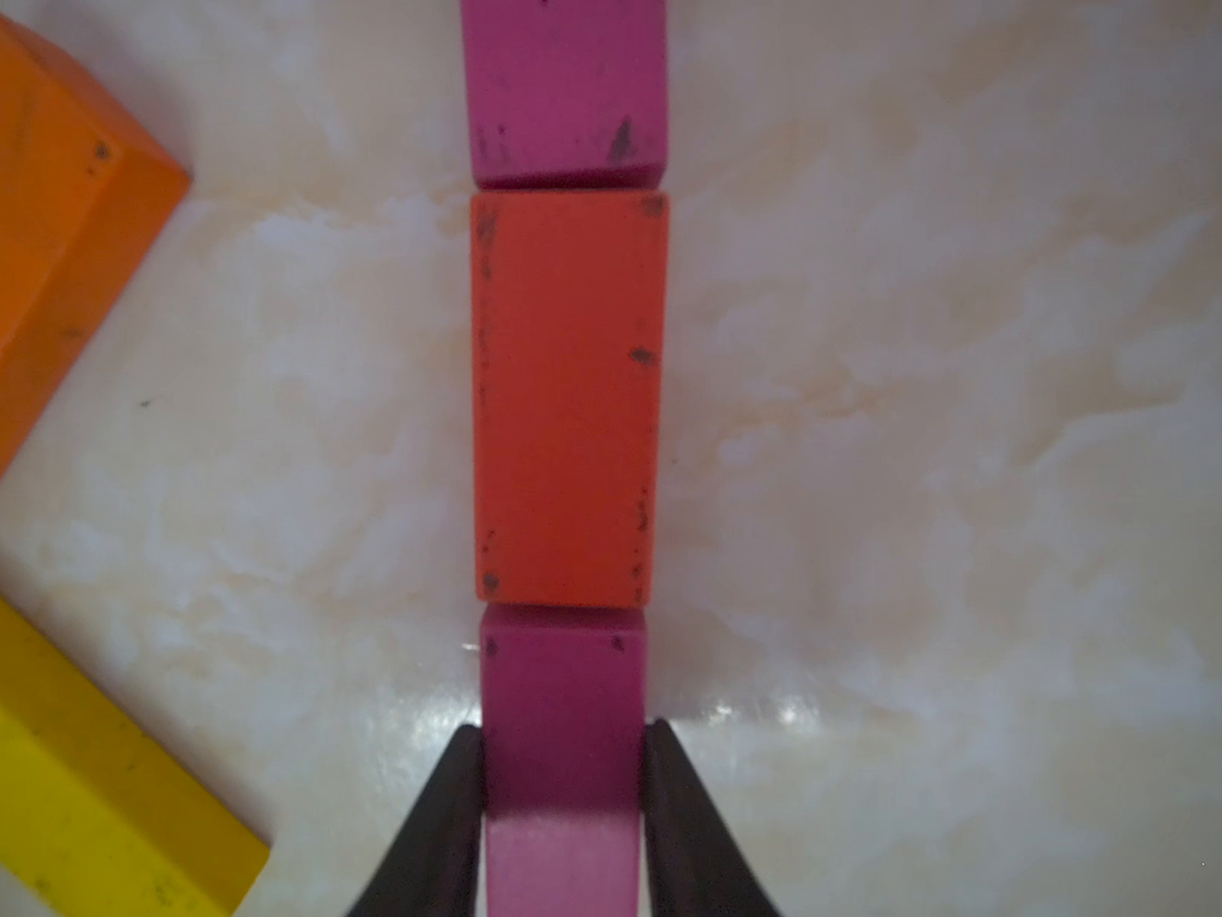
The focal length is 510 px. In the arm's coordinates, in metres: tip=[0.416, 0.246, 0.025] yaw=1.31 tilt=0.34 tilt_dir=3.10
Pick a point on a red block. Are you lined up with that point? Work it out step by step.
Red block: at (570, 396)
Spot straight below the gripper: (556, 753)
Offset right in the image ≈ 0.002 m
Offset up in the image ≈ 0.062 m
Image right, in the arm's axes = (cos(yaw), sin(yaw)) = (cos(1.31), sin(1.31)) = (0.258, 0.966)
Image up, in the arm's axes = (-sin(yaw), cos(yaw)) = (-0.966, 0.258)
Move = offset right · image right + offset up · image up = 0.002 · (0.258, 0.966) + 0.062 · (-0.966, 0.258) = (-0.059, 0.018) m
New position = tip + move = (0.416, 0.246) + (-0.059, 0.018) = (0.357, 0.264) m
Length of the move = √((-0.059)² + 0.018²) = 0.062 m
Lined up (within 0.02 m)? 0.062 ≥ 0.02, so no
